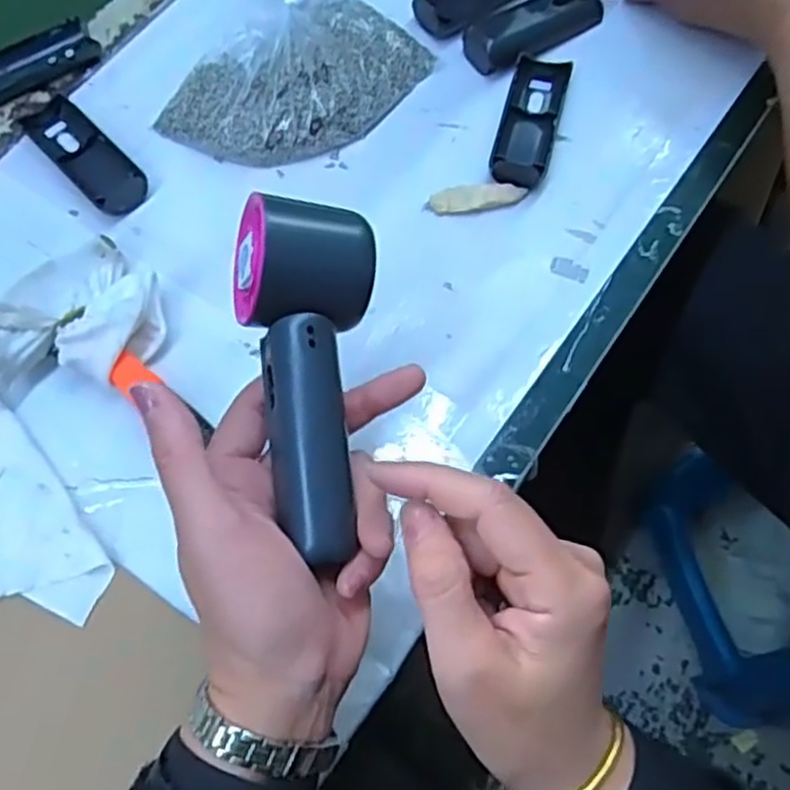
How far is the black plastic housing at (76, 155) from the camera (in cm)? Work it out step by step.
Edge pixels: (42, 109), (137, 207)
True size ≈ 9.0 cm
Size in pixels = √((137 - 42)² + (207 - 109)²) = 136 px
Focal length ≈ 750 px
Depth = focal length · true size / size in pixels = 750 · 9.0 / 136 = 49.6 cm
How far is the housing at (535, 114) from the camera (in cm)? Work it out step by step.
Edge pixels: (544, 61), (513, 184)
True size ≈ 8.5 cm
Size in pixels = √((544 - 513)² + (184 - 61)²) = 127 px
Depth = focal length · true size / size in pixels = 750 · 8.5 / 127 = 50.2 cm
